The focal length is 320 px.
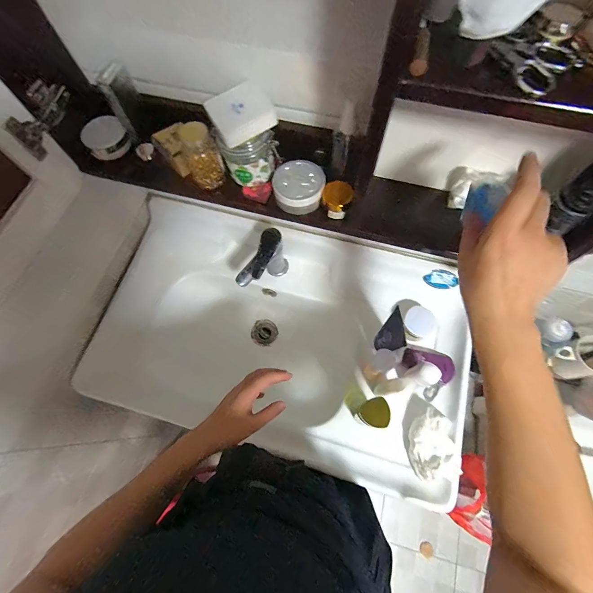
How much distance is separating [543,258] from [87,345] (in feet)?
2.587

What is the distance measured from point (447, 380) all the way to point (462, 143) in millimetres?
459

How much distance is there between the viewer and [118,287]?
743 millimetres

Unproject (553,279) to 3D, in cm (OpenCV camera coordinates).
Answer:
(22.4, -1.5, 28.1)

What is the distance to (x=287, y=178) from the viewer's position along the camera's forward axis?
47.1 centimetres

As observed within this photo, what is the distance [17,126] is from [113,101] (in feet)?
0.418

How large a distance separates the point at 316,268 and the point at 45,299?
1.768 ft

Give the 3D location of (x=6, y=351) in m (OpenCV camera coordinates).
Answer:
(-0.462, 0.088, 0.512)

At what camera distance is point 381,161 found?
0.473 metres

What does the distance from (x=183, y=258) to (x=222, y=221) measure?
0.429ft

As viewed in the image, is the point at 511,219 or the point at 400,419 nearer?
the point at 511,219

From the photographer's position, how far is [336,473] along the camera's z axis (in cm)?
60.1

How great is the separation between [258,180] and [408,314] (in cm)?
42.0

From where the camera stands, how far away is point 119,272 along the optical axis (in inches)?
29.54

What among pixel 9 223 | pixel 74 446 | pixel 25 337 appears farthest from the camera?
pixel 74 446

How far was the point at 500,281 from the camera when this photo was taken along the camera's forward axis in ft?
0.955

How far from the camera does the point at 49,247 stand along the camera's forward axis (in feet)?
1.713

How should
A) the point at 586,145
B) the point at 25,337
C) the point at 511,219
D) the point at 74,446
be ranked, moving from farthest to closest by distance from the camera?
the point at 74,446 → the point at 25,337 → the point at 586,145 → the point at 511,219

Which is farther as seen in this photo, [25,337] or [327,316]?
[327,316]

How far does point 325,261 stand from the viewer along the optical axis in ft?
2.532

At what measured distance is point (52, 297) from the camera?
0.576 m

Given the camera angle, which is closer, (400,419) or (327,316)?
(400,419)

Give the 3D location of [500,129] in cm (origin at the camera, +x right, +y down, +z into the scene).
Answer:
(25.1, -20.6, 39.7)
